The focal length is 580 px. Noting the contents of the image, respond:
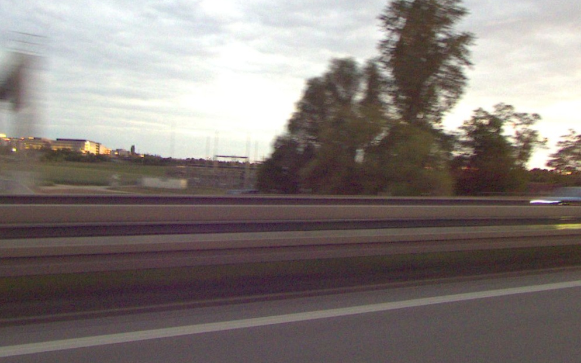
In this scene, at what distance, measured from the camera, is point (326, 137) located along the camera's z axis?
7747 centimetres

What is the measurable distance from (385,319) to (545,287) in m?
3.97

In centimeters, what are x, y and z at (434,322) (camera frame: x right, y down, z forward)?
(160, 153, 671)

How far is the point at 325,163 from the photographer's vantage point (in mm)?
78221

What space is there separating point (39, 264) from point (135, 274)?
5.85ft

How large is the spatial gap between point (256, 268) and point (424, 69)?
71.7m

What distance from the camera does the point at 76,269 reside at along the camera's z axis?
6068 millimetres

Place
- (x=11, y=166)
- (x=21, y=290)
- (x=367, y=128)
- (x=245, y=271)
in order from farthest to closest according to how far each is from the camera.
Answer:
(x=367, y=128), (x=11, y=166), (x=245, y=271), (x=21, y=290)

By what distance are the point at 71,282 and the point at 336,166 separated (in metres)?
69.6

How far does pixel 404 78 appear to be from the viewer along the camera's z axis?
3215 inches

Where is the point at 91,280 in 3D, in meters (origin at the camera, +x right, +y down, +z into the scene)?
(-2.45, 1.18, 6.83)

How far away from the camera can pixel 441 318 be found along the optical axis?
695 cm

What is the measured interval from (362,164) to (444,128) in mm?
15381

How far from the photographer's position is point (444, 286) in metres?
9.19

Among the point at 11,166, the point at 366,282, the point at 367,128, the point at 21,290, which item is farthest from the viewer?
the point at 367,128

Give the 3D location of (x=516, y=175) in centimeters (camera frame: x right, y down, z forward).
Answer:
(3034, -70, 8251)

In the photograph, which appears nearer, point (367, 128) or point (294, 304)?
point (294, 304)

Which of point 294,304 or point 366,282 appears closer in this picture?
point 294,304

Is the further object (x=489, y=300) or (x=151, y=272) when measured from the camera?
(x=489, y=300)

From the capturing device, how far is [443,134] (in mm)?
78800

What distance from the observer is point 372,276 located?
9104mm

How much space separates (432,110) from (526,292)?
75488 mm

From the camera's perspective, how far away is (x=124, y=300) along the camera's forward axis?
6594 mm
